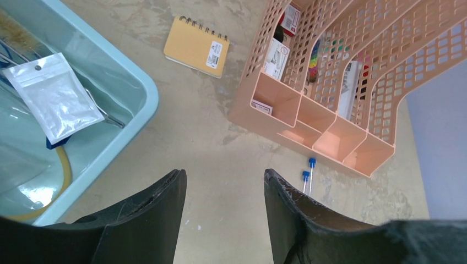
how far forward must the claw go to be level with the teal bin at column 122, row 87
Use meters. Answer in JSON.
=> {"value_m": 0.142}
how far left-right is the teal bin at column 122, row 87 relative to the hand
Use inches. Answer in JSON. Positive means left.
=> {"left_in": 4.9}
